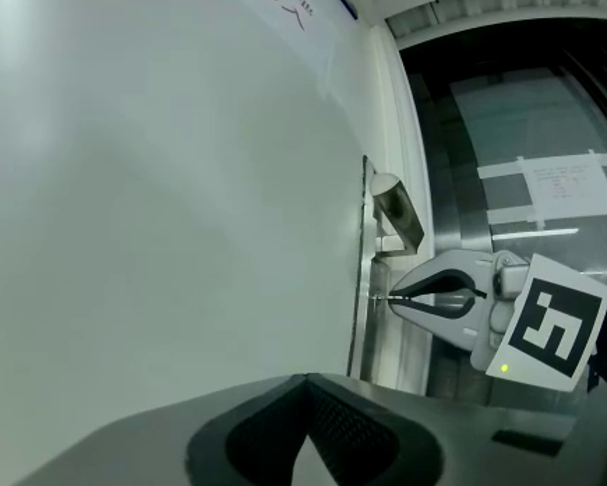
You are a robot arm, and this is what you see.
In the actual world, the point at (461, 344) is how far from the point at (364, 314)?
10.5 centimeters
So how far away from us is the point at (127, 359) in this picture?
6.9 centimeters
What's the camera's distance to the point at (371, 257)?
24.2 centimeters
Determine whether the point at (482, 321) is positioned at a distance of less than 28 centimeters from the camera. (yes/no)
yes
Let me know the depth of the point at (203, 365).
9.5 centimeters
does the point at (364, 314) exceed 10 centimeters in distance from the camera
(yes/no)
yes
